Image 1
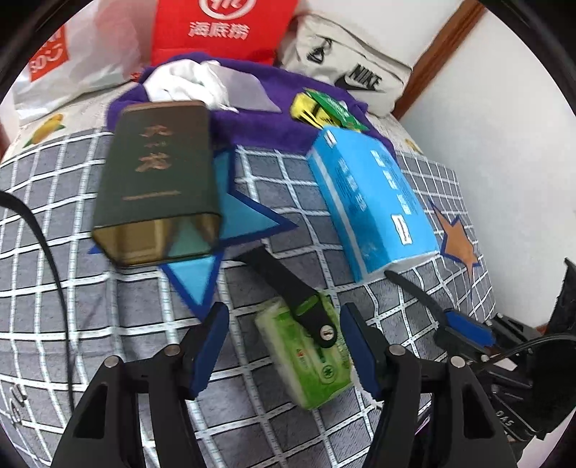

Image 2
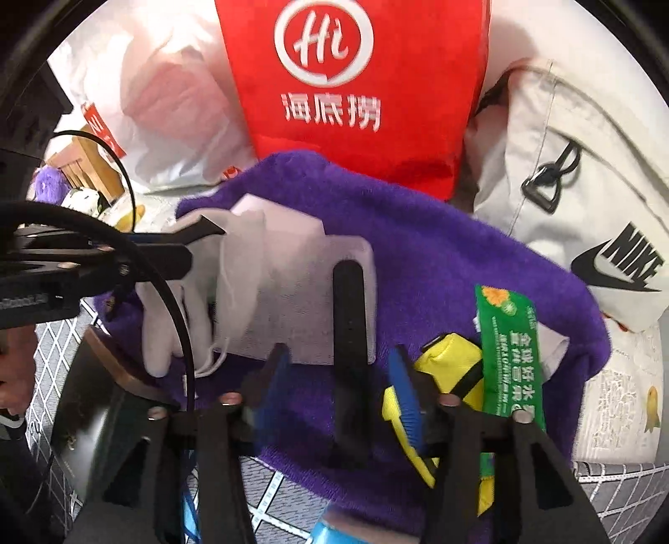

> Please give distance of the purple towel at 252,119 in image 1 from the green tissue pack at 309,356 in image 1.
about 216 millimeters
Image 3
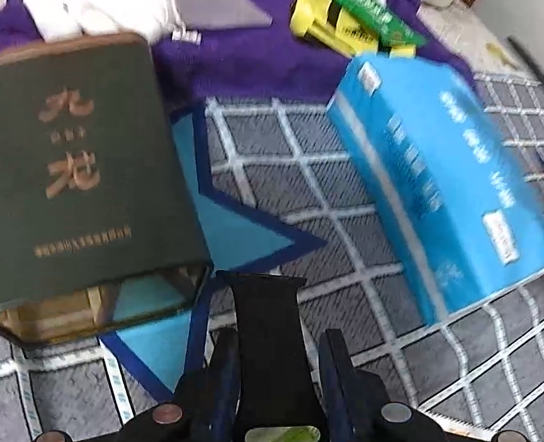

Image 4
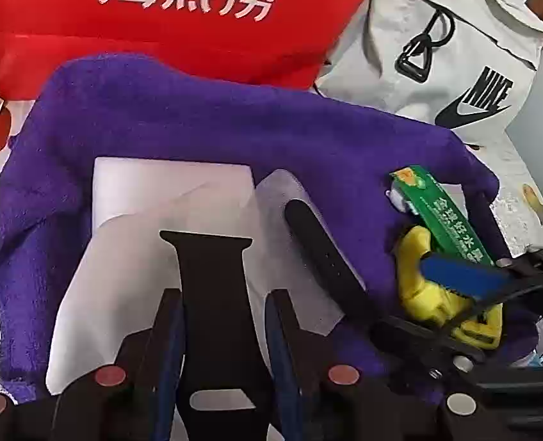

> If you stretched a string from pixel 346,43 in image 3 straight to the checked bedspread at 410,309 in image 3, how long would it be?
about 197 millimeters
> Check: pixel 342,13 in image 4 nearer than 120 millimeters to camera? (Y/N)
N
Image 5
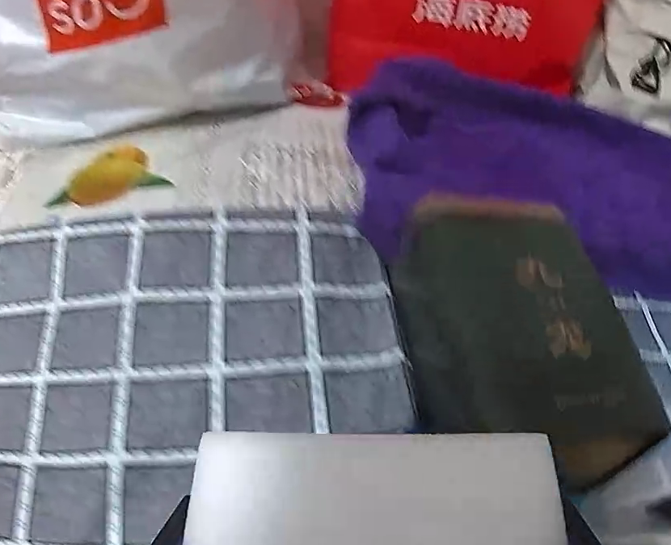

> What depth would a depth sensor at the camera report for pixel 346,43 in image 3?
about 268 millimeters
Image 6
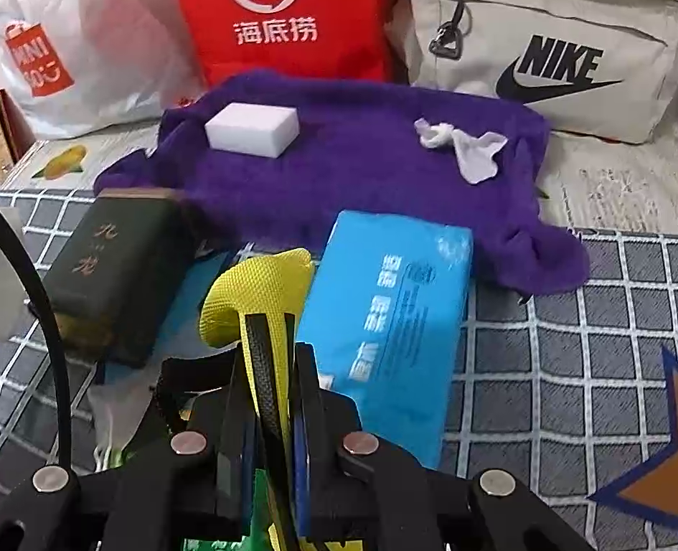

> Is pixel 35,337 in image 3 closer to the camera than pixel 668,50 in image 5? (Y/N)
Y
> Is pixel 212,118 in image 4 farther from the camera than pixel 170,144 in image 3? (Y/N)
Y
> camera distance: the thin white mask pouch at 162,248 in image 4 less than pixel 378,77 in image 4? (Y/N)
Y
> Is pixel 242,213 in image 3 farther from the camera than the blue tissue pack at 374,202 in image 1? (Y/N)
Y
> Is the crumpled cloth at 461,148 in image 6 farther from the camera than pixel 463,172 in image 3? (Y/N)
Y
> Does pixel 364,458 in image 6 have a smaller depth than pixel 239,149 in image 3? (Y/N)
Y
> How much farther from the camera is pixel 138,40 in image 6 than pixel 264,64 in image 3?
207 millimeters
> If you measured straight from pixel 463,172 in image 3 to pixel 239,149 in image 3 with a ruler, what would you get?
about 122 millimeters
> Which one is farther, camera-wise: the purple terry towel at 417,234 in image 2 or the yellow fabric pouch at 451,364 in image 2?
the purple terry towel
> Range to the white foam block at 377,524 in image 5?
about 92 millimeters
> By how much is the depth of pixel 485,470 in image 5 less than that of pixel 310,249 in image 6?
231 millimeters
